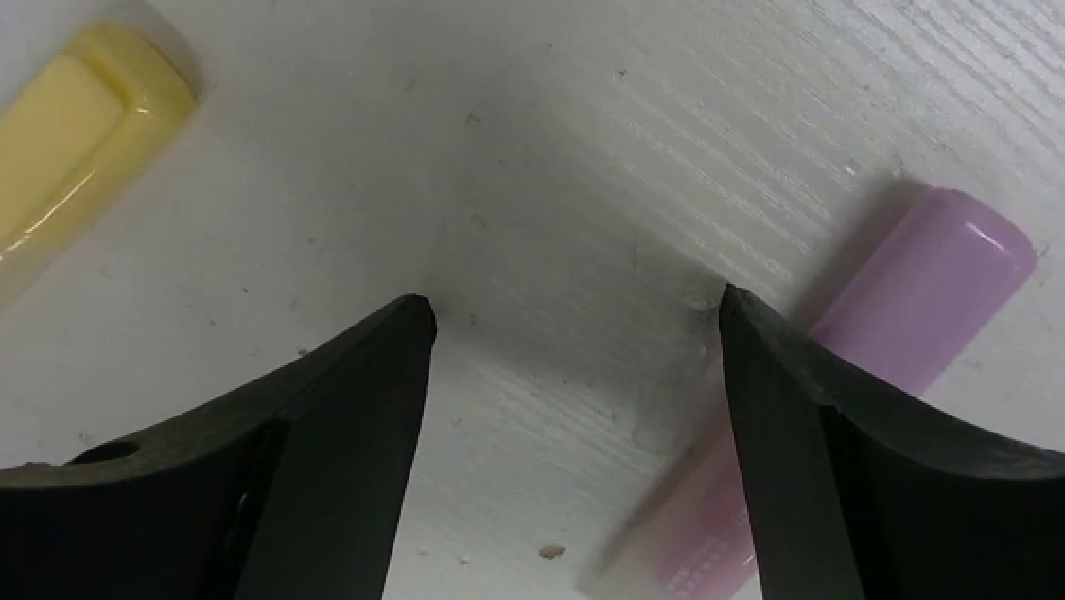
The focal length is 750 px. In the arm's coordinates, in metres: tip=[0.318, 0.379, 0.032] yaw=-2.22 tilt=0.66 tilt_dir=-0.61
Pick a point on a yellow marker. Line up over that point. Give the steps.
Yellow marker: pixel (108, 103)
Going straight down, the gripper lands at: (576, 303)
Error right in the image ≈ -0.080 m
Error up in the image ≈ 0.043 m
Image right, in the arm's axes = (cos(yaw), sin(yaw)) = (cos(-2.22), sin(-2.22)) = (-0.605, -0.797)
Image up, in the arm's axes = (-sin(yaw), cos(yaw)) = (0.797, -0.605)
Move = error right × image right + error up × image up = -0.080 × (-0.605, -0.797) + 0.043 × (0.797, -0.605) = (0.083, 0.038) m
New position = tip + move = (0.318, 0.379) + (0.083, 0.038) = (0.401, 0.417) m
Length of the move = √(0.083² + 0.038²) = 0.091 m
Lined up before moving (within 0.02 m)? 0.091 ≥ 0.02, so no
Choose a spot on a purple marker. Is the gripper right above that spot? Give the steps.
Purple marker: pixel (958, 258)
Going straight down, the gripper lands at: (576, 303)
Error right in the image ≈ 0.070 m
Error up in the image ≈ 0.013 m
Image right, in the arm's axes = (cos(yaw), sin(yaw)) = (cos(-2.22), sin(-2.22)) = (-0.605, -0.797)
Image up, in the arm's axes = (-sin(yaw), cos(yaw)) = (0.797, -0.605)
Move = error right × image right + error up × image up = 0.070 × (-0.605, -0.797) + 0.013 × (0.797, -0.605) = (-0.032, -0.064) m
New position = tip + move = (0.318, 0.379) + (-0.032, -0.064) = (0.286, 0.315) m
Length of the move = √((-0.032)² + (-0.064)²) = 0.072 m
Lined up (within 0.02 m)? 0.072 ≥ 0.02, so no
